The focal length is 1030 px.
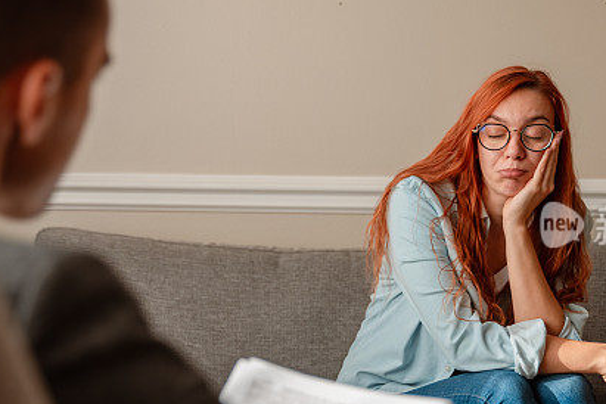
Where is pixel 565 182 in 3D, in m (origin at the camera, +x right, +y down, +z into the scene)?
(0.58, -0.04, 2.32)

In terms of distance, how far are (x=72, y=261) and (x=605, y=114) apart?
2.53m

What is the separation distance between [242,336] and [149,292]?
0.25 meters

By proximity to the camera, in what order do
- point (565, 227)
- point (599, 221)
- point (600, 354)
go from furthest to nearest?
point (599, 221), point (565, 227), point (600, 354)

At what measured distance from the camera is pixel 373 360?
7.16ft

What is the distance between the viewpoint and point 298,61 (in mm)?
2967

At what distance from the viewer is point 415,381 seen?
6.98 ft

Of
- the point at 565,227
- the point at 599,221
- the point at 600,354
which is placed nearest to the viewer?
the point at 600,354

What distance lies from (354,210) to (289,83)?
41 cm

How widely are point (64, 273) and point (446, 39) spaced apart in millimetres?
2468

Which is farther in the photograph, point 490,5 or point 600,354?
point 490,5

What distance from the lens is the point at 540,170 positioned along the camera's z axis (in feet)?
7.27

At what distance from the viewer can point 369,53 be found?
2949 millimetres

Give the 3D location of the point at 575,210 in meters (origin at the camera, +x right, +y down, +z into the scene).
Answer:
(0.61, 0.02, 2.32)

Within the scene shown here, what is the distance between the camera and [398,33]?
9.66 ft

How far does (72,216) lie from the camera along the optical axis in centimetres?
303

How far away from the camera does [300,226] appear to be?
2973 millimetres

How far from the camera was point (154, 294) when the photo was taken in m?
2.46

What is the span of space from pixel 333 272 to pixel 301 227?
0.48 m

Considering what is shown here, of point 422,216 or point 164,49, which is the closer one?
point 422,216

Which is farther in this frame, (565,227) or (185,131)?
(185,131)

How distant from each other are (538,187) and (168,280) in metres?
0.89

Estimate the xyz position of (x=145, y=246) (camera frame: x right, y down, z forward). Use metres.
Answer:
(-0.39, 0.11, 2.55)
